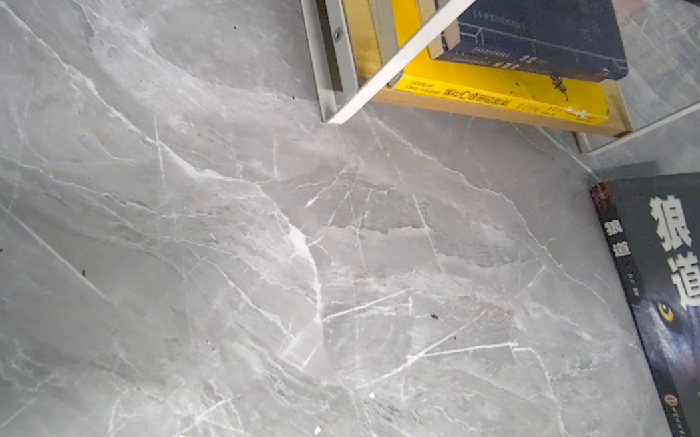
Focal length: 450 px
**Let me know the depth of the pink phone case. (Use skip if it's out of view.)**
skip

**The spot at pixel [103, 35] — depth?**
21.8 cm

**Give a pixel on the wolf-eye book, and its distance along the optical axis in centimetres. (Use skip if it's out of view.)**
[683, 307], 45.5 cm

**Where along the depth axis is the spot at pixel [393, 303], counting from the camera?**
28.1 cm

